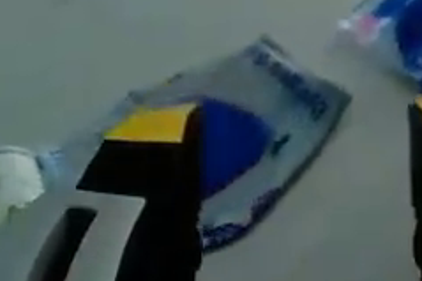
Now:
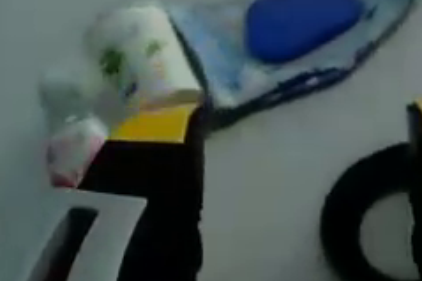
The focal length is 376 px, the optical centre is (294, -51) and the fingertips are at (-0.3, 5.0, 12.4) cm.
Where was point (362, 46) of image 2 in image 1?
[265, 194]
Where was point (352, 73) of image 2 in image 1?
[254, 226]
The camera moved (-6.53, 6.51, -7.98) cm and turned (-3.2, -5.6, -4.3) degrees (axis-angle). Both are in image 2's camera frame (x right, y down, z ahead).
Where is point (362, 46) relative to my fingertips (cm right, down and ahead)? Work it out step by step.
Match in image 1: (265, 194)
Lens distortion: too large to triangulate
Depth ≈ 29.2 cm
Right of the camera ≈ 5.5 cm
Down from the camera ≈ 7.8 cm
From the fingertips = (right, down, depth) - fingertips = (5.5, 7.8, 29.2) - (-0.3, 5.0, 12.4) = (5.8, 2.8, 16.8) cm
Between the fingers? no
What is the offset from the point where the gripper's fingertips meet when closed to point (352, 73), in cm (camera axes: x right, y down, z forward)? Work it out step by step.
Match in image 1: (254, 226)
Lens distortion: too large to triangulate
Depth ≈ 28.1 cm
Right of the camera ≈ 4.5 cm
Down from the camera ≈ 9.7 cm
From the fingertips = (right, down, depth) - fingertips = (4.5, 9.7, 28.1) - (-0.3, 5.0, 12.4) = (4.8, 4.7, 15.7) cm
Between the fingers? no
